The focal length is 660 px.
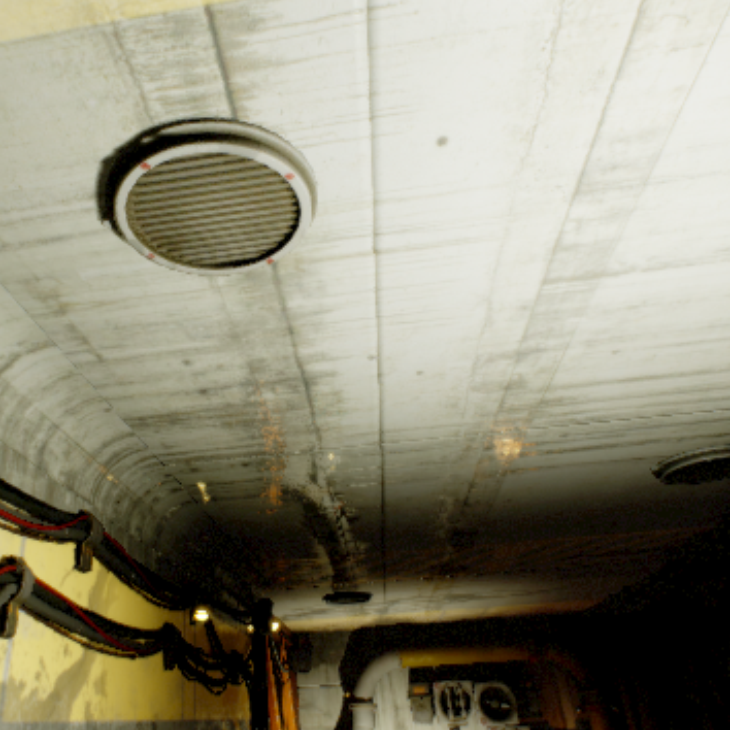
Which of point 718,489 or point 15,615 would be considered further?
point 718,489

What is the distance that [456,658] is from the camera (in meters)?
15.0

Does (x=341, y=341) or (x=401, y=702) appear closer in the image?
(x=341, y=341)

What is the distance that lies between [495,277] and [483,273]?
0.27ft

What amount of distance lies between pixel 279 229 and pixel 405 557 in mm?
7159

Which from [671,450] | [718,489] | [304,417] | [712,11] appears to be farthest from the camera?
[718,489]

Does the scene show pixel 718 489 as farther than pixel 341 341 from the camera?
Yes

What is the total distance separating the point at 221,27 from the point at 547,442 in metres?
4.38

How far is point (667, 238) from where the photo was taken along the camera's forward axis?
3.25m

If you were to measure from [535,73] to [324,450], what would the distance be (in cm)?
348

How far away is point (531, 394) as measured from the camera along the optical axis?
4679mm

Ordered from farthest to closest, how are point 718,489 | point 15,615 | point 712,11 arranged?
point 718,489 > point 15,615 > point 712,11

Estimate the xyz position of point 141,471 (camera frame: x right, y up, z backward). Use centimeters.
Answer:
(-180, -85, -508)

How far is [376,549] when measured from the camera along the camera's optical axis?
8506mm

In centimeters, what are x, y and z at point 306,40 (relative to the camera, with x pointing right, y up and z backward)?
(-19, 102, -203)

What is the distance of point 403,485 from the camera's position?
6227mm

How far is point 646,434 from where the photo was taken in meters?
5.61

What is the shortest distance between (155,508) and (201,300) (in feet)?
10.4

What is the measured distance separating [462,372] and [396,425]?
868mm

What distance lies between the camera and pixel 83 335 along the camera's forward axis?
334cm

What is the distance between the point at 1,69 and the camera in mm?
1929

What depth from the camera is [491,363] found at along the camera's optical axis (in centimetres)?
419

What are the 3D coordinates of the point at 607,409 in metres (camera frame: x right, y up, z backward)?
(1.69, -0.31, -5.05)
